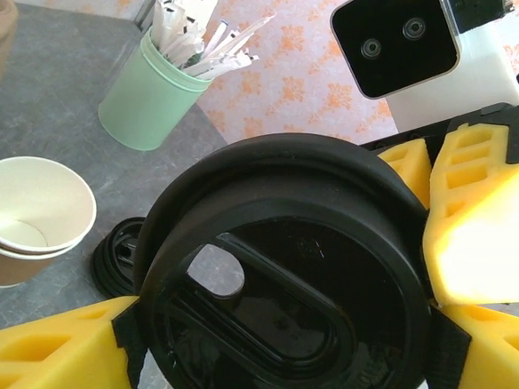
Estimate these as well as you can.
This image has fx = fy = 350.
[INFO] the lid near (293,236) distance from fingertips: 1.1 in
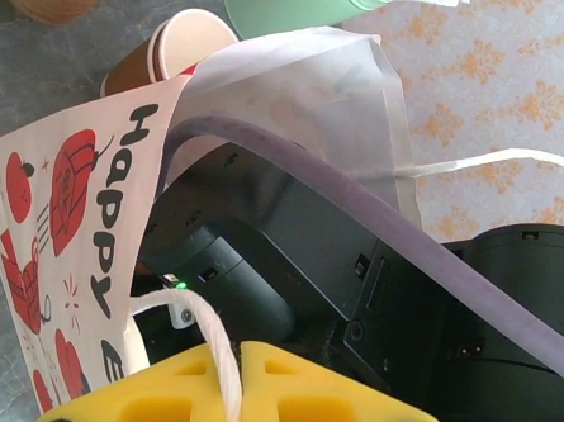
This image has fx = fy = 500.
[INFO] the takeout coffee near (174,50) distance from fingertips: 11.7 in
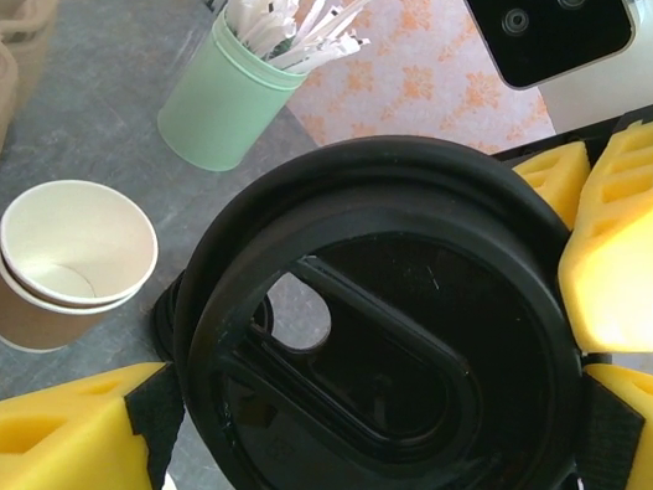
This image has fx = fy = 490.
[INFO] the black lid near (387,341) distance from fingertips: 0.4 in
